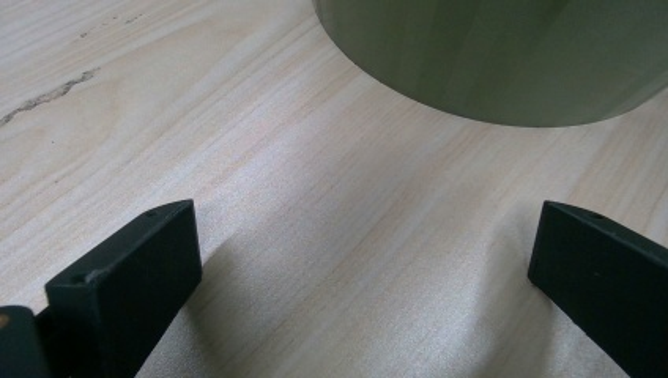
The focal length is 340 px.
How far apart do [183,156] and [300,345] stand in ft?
0.234

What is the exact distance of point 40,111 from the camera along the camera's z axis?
0.123m

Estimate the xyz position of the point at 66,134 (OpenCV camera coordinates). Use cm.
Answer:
(-9.4, -1.9, 11.9)

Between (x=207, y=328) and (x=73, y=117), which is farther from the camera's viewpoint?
(x=73, y=117)

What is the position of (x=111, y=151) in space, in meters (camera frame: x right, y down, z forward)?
(-0.076, -0.013, 0.116)

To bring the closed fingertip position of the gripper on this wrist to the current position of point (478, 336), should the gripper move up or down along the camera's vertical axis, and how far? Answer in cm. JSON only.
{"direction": "down", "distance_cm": 3.1}

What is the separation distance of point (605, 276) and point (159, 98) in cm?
14.2

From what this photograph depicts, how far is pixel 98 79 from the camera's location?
13.0 centimetres

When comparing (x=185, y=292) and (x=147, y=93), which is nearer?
(x=185, y=292)

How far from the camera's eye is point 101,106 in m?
0.124

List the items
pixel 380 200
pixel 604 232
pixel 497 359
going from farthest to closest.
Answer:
pixel 380 200 > pixel 497 359 > pixel 604 232

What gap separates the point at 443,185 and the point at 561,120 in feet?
0.163

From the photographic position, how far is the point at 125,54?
5.37 inches

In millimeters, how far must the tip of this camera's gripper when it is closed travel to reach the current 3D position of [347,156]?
19

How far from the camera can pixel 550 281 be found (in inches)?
3.17

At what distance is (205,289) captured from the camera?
0.095 meters

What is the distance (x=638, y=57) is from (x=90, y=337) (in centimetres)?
14.1

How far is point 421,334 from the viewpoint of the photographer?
0.090m

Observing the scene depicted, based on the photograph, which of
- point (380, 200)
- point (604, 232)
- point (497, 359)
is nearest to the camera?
point (604, 232)

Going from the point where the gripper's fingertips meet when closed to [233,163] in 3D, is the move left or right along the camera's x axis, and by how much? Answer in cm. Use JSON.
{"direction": "left", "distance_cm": 4.3}

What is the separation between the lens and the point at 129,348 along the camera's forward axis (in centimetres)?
6.0

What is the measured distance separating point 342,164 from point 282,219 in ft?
0.088

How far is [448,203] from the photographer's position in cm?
10.7

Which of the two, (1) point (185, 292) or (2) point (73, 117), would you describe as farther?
(2) point (73, 117)

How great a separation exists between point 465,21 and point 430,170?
0.146ft

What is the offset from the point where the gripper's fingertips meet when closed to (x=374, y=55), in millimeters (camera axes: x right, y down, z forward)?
(5, -55, 8)

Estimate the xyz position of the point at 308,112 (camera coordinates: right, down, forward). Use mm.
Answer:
(-9, -28, 123)
